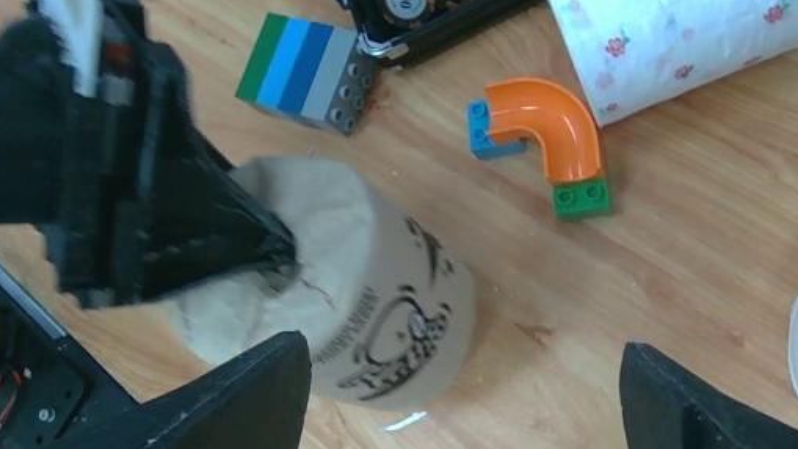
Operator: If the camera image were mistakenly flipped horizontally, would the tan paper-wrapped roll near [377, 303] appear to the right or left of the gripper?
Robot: right
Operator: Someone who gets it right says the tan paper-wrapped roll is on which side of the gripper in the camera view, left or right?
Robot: left
